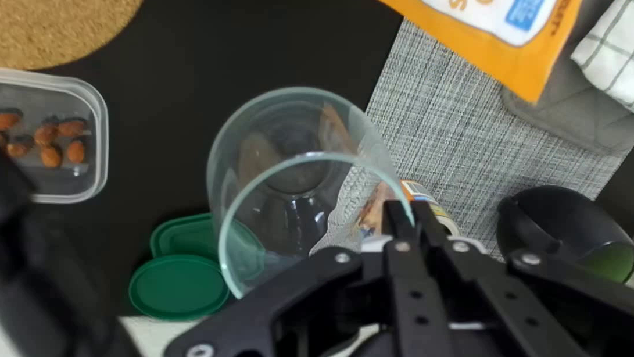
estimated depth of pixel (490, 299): 9 cm.
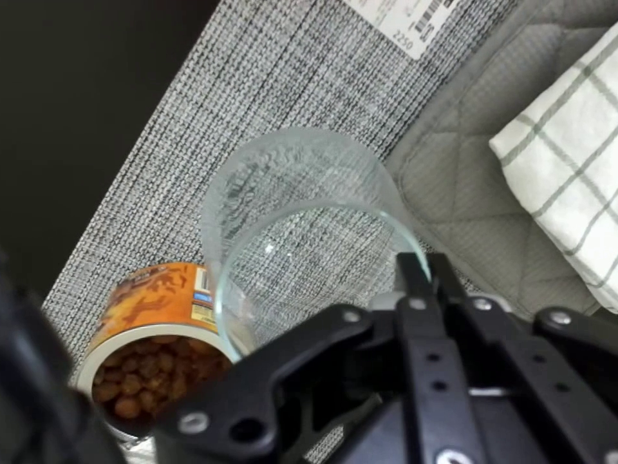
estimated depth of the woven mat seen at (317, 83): 25 cm.
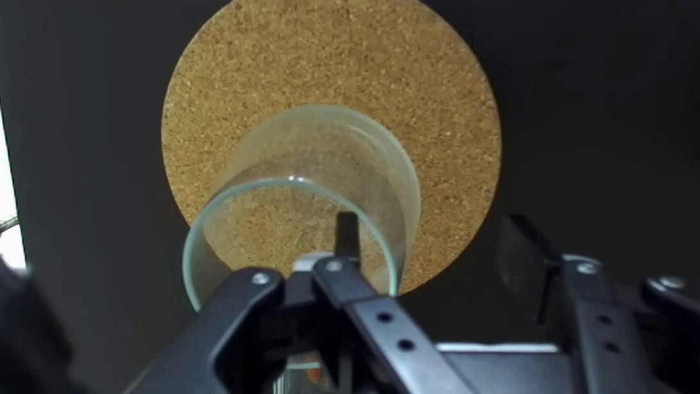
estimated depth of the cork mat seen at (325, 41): 23 cm.
